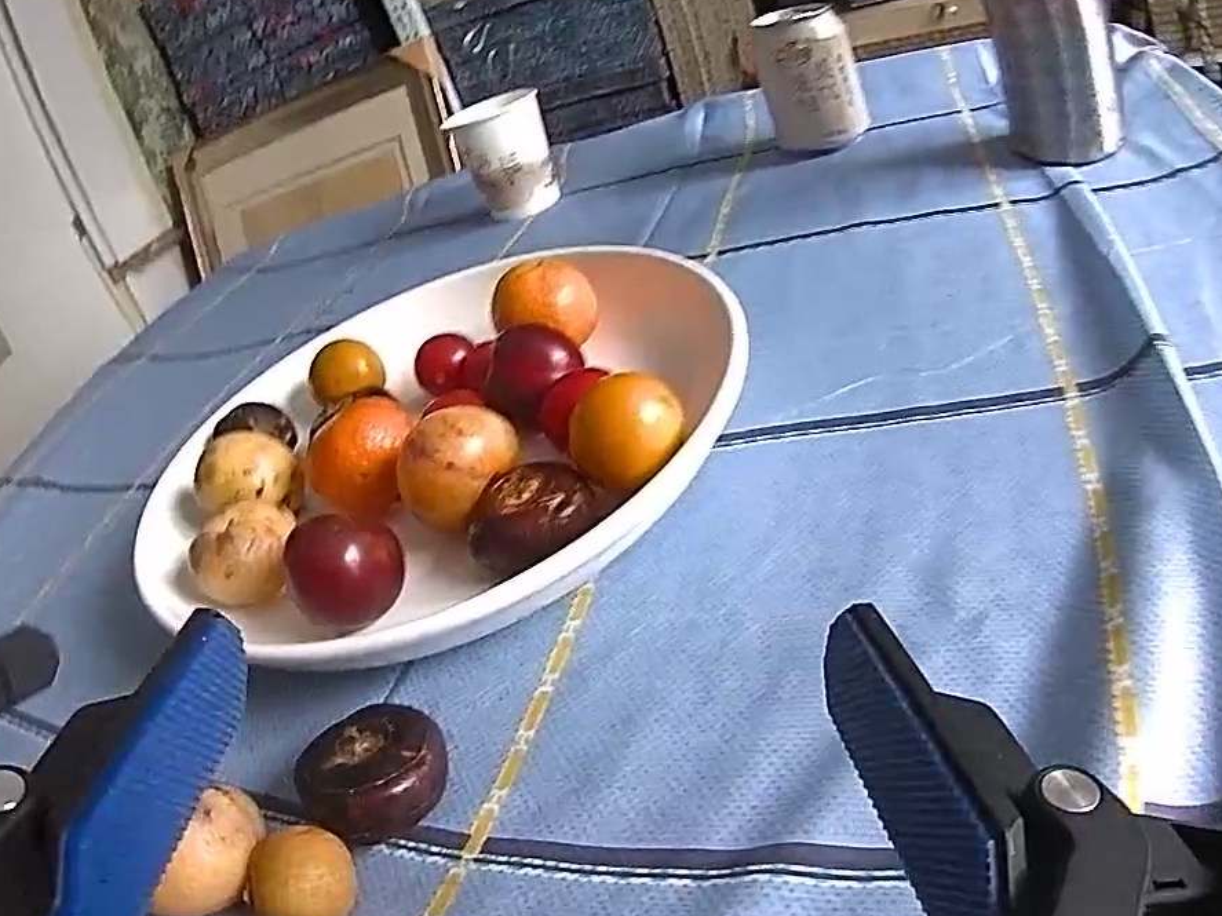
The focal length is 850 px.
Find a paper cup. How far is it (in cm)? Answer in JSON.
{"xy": [499, 138], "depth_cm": 58.7}
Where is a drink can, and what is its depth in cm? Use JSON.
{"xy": [796, 51], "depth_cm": 48.2}
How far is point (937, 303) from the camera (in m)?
0.322
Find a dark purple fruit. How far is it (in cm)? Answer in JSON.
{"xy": [376, 773], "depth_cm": 20.0}
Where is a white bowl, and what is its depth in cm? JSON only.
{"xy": [674, 325], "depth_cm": 34.5}
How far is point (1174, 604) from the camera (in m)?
0.159
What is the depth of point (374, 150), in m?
1.483
